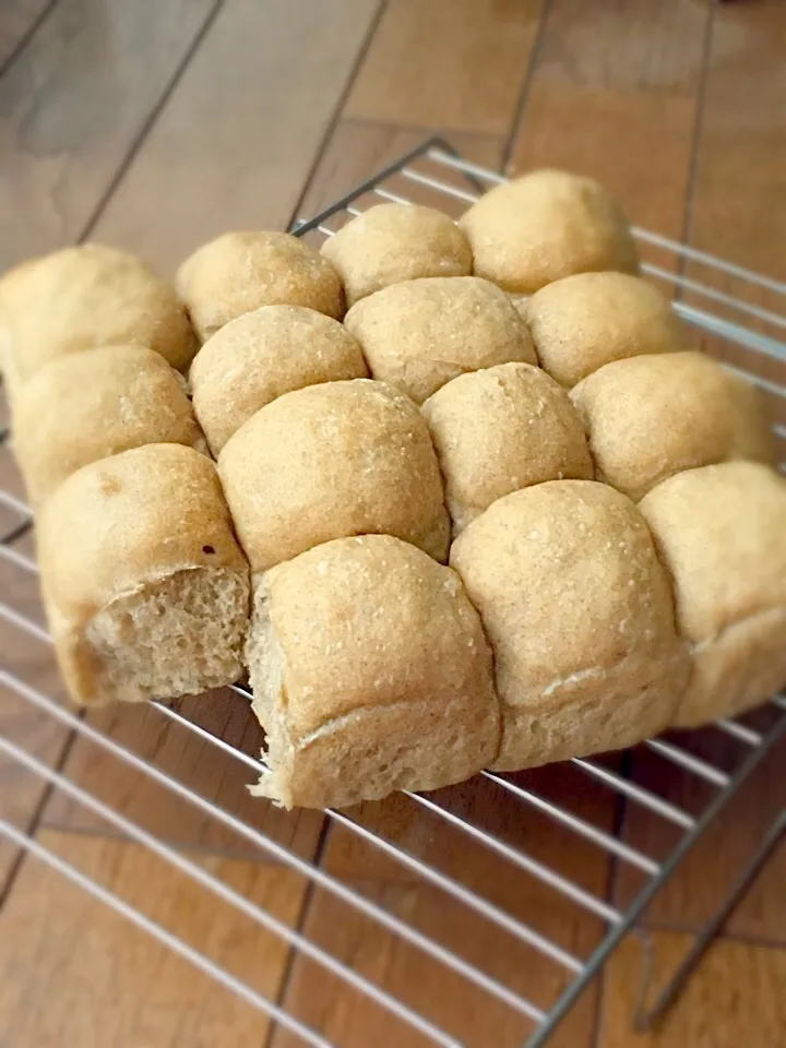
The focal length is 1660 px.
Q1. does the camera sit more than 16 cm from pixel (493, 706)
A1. yes

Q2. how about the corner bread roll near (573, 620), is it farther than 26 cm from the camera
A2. yes

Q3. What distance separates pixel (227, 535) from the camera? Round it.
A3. about 40 cm

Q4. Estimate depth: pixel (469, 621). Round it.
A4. about 38 cm

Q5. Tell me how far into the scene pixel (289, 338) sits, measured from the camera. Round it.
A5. about 43 cm

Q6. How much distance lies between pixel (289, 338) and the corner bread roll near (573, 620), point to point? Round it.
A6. about 11 cm

